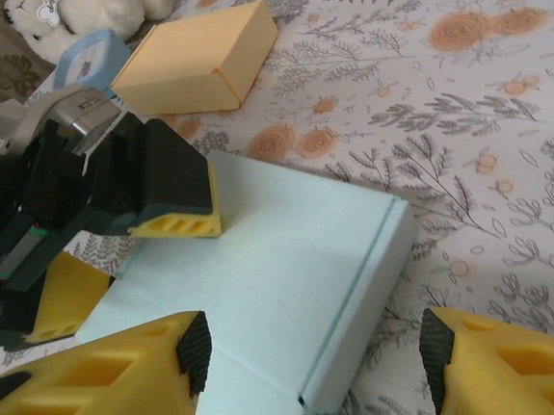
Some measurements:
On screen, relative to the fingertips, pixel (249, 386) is lower.
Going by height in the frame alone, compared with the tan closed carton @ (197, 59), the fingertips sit lower.
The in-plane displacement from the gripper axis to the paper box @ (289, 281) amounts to 1 cm left and 5 cm down.
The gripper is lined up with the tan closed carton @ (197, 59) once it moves 10 cm left and 3 cm up.
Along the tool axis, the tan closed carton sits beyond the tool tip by 29 cm.
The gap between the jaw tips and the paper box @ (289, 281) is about 9 cm.
